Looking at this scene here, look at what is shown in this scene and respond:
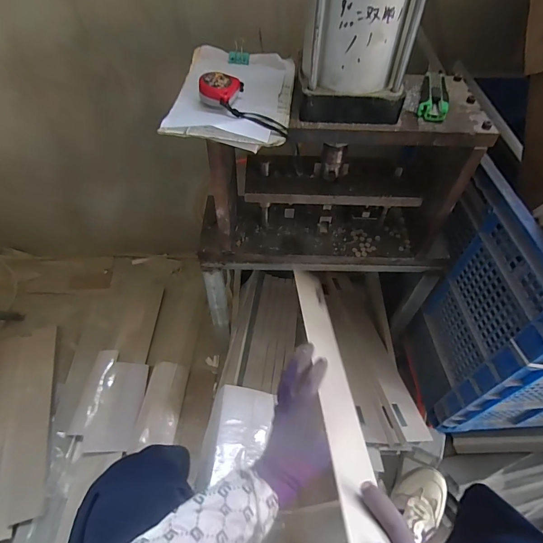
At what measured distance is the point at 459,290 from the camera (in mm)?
761

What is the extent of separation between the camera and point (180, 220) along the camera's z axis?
117.9 centimetres

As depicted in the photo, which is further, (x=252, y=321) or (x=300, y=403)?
(x=252, y=321)

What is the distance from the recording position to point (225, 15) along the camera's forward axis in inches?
28.81

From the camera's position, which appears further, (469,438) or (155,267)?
(155,267)

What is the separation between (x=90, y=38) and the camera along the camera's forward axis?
2.439ft

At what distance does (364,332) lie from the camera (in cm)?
92.8

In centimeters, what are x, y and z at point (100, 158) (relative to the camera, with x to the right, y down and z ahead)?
(-45.6, -30.1, 96.3)

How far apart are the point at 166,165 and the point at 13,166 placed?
20.88 inches

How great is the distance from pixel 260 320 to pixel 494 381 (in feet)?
1.718

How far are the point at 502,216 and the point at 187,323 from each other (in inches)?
32.33

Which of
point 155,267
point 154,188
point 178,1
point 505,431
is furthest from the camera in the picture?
point 155,267

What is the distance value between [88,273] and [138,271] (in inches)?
6.96

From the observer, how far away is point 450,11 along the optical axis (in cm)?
74.6

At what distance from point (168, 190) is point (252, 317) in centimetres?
46.9

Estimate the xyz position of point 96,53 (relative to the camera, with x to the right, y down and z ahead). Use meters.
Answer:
(-0.369, -0.460, 0.762)

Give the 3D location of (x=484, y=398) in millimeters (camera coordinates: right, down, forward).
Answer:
(421, 250, 713)

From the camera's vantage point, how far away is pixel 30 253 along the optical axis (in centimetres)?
126.0

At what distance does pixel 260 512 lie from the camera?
41.7 centimetres

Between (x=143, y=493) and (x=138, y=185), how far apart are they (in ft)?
2.677

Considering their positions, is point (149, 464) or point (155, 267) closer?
point (149, 464)

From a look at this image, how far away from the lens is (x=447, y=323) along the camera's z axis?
814 mm

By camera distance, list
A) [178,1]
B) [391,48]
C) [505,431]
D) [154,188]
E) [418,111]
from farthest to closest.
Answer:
[154,188] → [505,431] → [178,1] → [418,111] → [391,48]
